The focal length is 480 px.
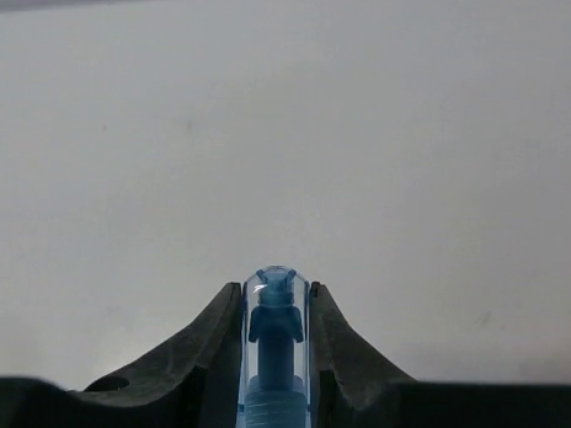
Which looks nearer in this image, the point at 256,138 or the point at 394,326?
the point at 394,326

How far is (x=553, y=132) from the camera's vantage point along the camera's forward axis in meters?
0.336

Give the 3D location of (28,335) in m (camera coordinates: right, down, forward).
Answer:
(-0.197, 0.093, 0.368)

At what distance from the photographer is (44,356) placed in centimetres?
35.9

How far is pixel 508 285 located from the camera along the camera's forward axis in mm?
307

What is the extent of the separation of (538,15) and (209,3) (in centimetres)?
27.7

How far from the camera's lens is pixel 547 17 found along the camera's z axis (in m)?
0.369

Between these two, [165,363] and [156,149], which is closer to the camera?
[165,363]

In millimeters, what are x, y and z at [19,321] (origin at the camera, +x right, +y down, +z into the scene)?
(-207, 84, 374)

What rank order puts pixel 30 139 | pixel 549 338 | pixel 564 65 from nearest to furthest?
1. pixel 549 338
2. pixel 564 65
3. pixel 30 139

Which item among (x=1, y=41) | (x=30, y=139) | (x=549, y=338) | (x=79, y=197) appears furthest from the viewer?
(x=1, y=41)

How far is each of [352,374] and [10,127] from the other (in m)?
0.464

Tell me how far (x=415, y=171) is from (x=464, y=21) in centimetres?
13.6

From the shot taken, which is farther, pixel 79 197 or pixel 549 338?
pixel 79 197

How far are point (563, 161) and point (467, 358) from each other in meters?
0.151

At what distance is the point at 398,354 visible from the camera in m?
0.306

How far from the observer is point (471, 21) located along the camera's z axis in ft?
1.252

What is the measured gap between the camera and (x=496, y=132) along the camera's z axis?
34.5 cm

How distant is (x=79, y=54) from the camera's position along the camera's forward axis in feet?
1.509

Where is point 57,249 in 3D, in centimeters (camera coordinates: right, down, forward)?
(-18.4, 2.8, 38.9)

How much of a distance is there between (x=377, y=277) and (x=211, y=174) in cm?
15.3

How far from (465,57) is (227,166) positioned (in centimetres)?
20.3

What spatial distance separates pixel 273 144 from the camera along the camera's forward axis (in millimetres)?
381
